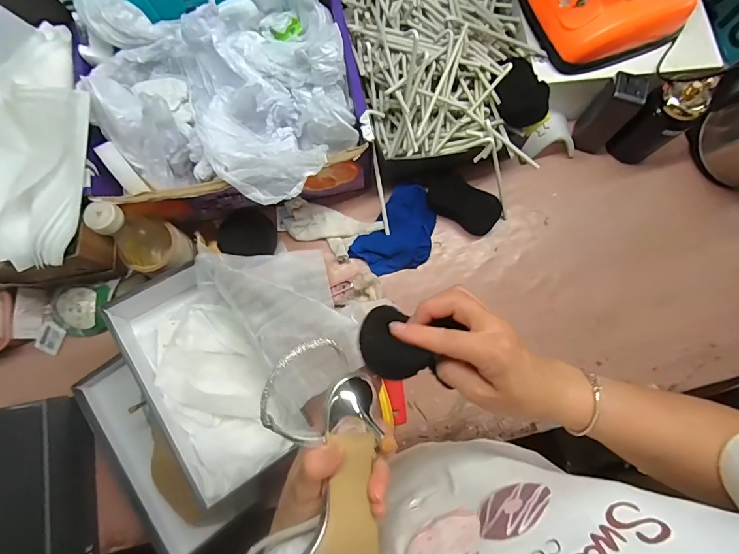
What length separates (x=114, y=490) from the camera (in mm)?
581

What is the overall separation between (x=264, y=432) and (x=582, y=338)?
1.686ft

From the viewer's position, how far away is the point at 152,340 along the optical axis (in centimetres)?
58.7

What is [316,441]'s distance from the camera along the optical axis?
301 millimetres

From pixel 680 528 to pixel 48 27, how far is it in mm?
896

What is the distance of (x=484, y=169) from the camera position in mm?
614

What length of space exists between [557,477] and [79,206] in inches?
25.02

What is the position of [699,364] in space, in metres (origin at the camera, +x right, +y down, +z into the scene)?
(0.523, 0.138, 0.611)

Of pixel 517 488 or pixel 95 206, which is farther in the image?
pixel 95 206

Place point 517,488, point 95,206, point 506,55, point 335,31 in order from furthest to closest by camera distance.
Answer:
point 506,55
point 335,31
point 95,206
point 517,488

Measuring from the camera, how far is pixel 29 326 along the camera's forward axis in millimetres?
620

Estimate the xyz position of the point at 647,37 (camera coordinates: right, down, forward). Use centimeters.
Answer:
(40.9, -35.2, 56.6)

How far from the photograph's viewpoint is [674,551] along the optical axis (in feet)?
0.618

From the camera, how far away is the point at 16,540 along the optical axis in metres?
0.450

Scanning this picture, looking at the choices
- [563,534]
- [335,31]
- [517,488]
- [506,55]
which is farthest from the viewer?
[506,55]

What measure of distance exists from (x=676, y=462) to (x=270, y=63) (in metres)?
0.663

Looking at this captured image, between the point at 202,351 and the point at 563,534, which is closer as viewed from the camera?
the point at 563,534

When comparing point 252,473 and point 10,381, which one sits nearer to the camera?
point 252,473

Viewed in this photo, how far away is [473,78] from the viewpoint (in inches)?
23.41

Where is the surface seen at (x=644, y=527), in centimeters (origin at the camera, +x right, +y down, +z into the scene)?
(14.6, 13.3, 20.4)

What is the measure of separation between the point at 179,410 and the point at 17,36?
595 mm

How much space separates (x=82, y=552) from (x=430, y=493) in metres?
0.535

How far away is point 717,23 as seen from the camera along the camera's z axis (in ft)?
2.300
